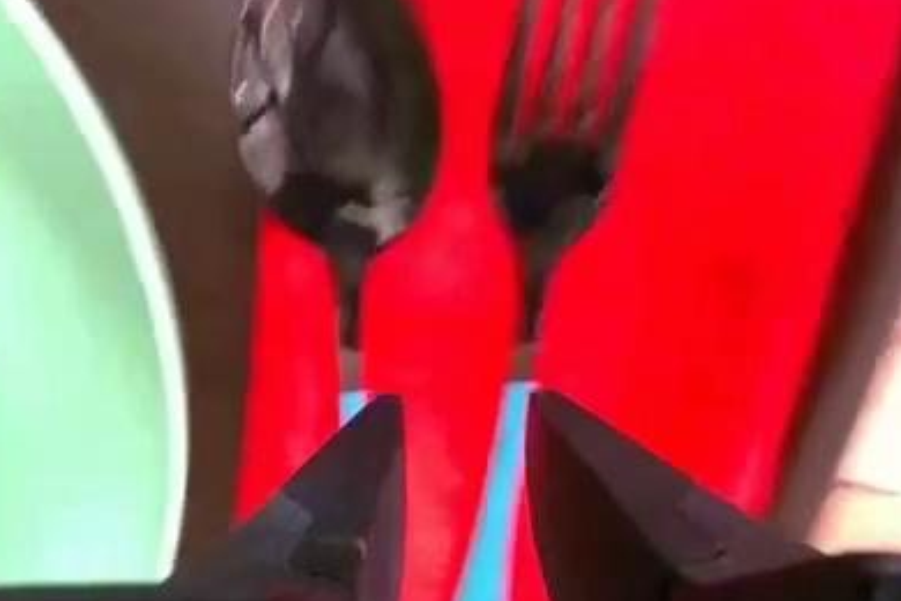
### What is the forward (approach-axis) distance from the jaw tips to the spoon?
about 47 millimeters

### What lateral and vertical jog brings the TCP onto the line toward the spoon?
left: 21 millimeters; up: 43 millimeters

